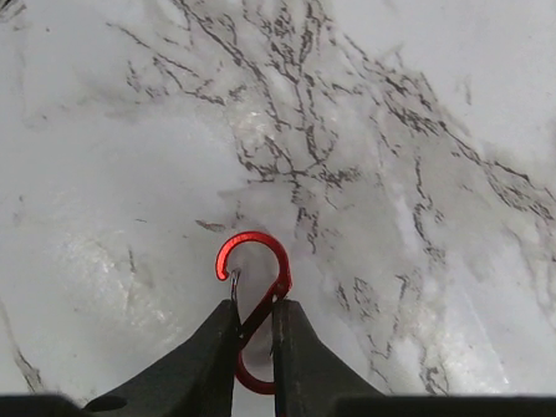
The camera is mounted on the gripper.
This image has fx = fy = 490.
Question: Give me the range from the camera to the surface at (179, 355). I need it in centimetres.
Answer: 9.6 cm

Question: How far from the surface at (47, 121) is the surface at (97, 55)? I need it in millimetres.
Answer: 25 mm

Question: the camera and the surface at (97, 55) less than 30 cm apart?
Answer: Yes

